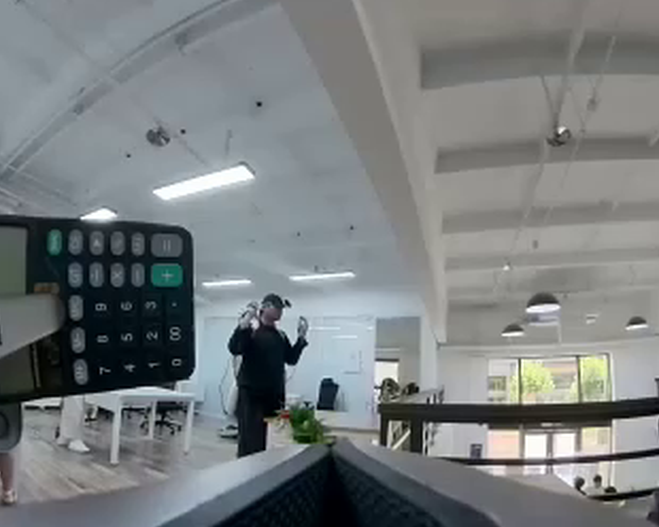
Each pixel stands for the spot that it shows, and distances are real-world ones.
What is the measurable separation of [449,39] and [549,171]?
98.88 inches

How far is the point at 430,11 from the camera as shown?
217.1cm

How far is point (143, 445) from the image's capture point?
3.70 m

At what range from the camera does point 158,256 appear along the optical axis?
21.6cm

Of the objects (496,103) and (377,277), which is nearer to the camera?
(496,103)

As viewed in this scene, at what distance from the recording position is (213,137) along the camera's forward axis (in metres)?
3.77

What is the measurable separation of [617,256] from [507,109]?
4.80 metres

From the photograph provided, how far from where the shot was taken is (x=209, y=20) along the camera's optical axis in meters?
2.15

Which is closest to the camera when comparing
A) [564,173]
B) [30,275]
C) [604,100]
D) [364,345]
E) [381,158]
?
[30,275]

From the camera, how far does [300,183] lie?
4702 millimetres

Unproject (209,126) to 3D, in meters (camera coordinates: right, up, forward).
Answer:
(-1.416, 1.647, 3.580)

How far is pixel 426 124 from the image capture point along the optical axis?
11.401 feet

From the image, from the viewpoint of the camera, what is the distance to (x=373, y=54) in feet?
3.40

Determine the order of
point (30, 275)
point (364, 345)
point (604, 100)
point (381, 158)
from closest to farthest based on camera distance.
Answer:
point (30, 275) < point (381, 158) < point (604, 100) < point (364, 345)

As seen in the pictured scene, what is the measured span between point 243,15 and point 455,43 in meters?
1.76

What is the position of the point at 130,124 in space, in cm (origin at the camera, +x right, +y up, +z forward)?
(-241.2, 174.0, 344.8)

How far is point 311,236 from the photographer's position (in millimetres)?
6410

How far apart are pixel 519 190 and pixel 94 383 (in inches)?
211.32

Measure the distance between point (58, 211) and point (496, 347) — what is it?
383.33 inches

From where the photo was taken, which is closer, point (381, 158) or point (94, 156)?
point (381, 158)

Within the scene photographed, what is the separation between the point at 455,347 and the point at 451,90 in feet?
20.08

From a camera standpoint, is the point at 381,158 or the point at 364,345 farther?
the point at 364,345

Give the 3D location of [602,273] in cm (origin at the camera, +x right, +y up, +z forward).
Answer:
(622.9, -11.2, 608.0)
